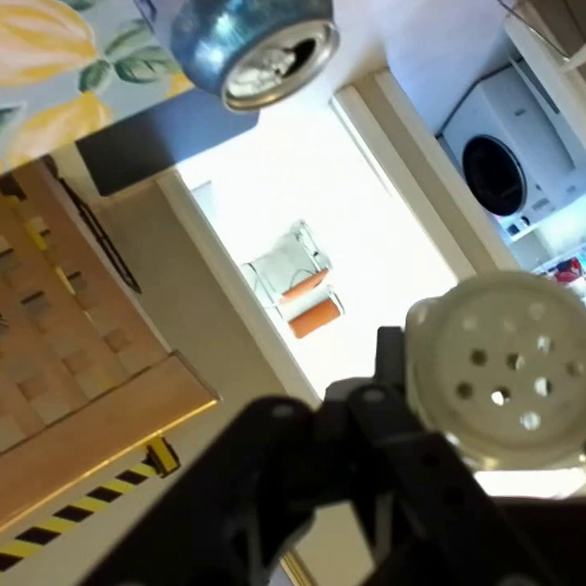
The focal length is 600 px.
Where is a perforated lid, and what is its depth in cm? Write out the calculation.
Pixel: (509, 355)
Endpoints: (508, 272), (513, 468)
Span in pixels = √((513 - 508)² + (468 - 272)²) = 196 px
Actual span ≈ 4.6 cm
Depth = focal length · actual span / span in pixels = 600 · 4.6 / 196 = 14.1 cm
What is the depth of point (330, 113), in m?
2.69
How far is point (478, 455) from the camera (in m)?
0.14
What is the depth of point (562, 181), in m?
3.49
